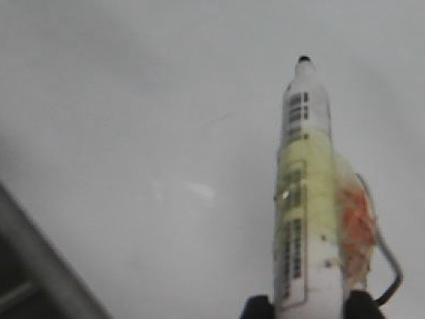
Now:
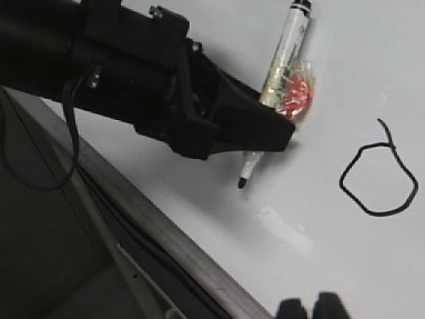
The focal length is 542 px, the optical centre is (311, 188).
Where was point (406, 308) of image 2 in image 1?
out of view
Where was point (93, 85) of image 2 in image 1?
moved
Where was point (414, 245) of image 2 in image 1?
out of view
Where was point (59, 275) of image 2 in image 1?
out of view
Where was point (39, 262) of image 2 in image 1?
out of view
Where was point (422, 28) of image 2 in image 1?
out of view
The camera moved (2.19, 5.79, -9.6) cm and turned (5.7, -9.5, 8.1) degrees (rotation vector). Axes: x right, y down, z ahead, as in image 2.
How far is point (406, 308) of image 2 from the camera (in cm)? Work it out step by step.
Same point in image 1: out of view, so can't triangulate
Depth by eye ≈ 32.4 cm
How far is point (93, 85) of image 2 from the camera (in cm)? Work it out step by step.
Same point in image 1: it moved, so can't triangulate
Depth by eye ≈ 28.3 cm
